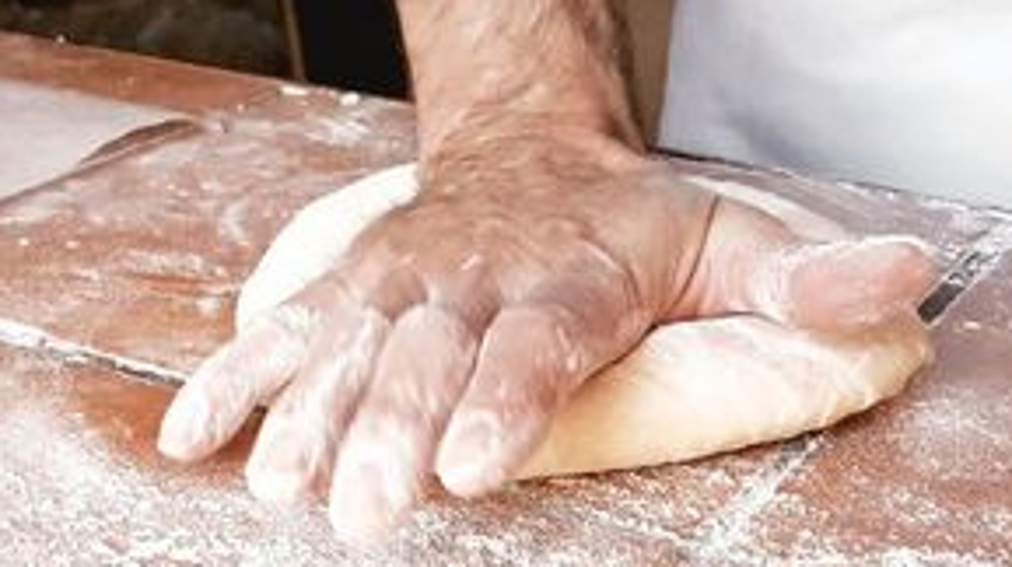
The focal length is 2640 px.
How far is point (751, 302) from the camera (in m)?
0.722
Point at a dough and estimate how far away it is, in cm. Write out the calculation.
Location: (663, 369)
Edge pixels: (264, 264), (901, 390)
Apparent size = √((901 − 264)² + (390 − 264)²) = 649 px
True size ≈ 17.0 cm
Distance = focal length × true size / apparent size = 2640 × 17.0 / 649 = 69.2 cm
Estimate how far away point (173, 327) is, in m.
0.775
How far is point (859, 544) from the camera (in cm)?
64.8
